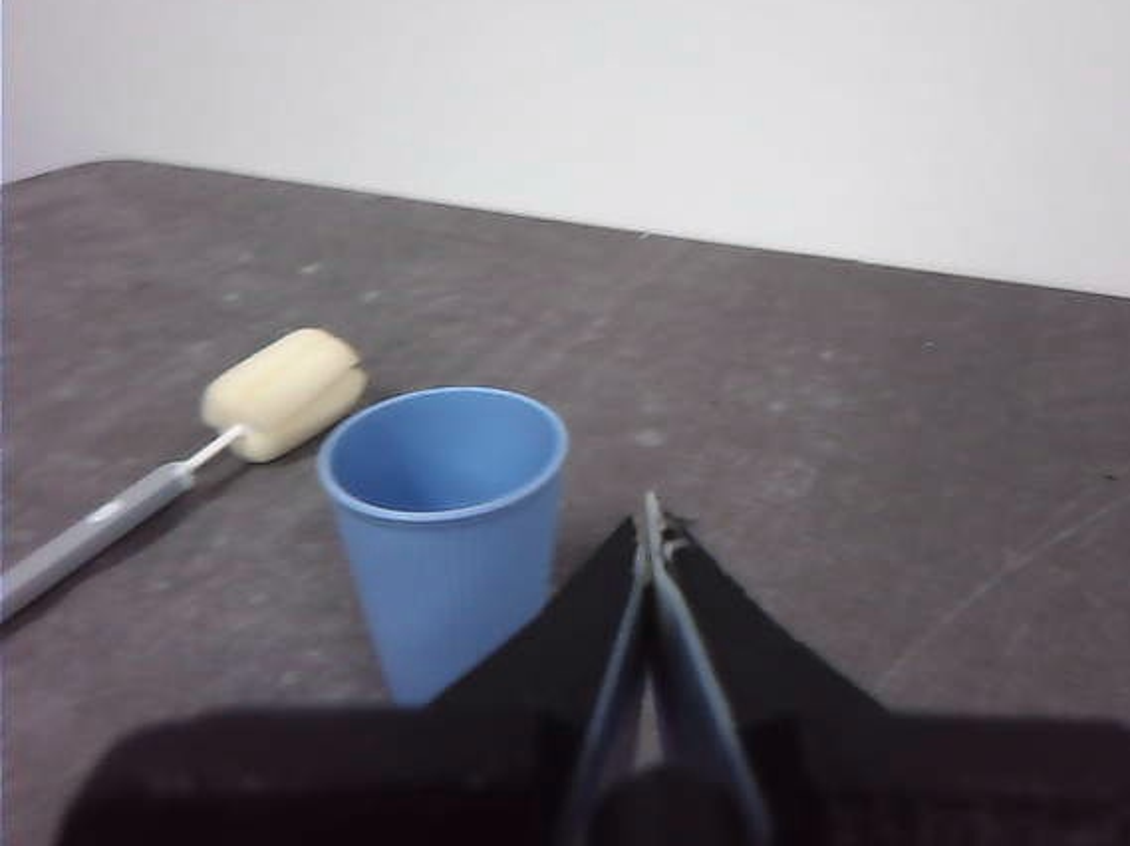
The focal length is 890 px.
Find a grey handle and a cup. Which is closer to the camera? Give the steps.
Grey handle: pixel (104, 527), depth ≈ 40.5 cm
Cup: pixel (439, 477), depth ≈ 35.0 cm
Compare the depths: 35.0 < 40.5
Closer: cup
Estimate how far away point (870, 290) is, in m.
0.704
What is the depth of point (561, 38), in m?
0.752
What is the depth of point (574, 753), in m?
0.074
